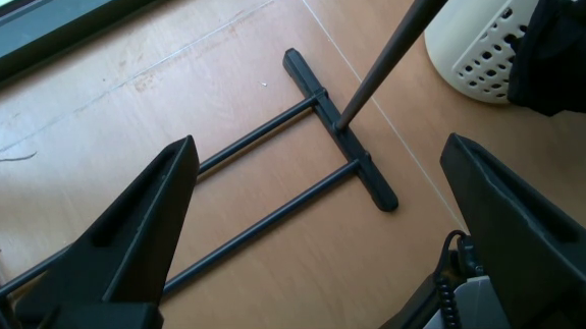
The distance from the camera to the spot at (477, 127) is 0.753 m.
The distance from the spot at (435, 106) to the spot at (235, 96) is 0.461 m.
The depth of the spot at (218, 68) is 0.757 m.
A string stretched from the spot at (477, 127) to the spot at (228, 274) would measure 0.647 m.
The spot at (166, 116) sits 0.739 m from the camera.
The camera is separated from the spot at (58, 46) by 0.738 m.
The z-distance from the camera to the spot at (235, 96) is 0.749 m.
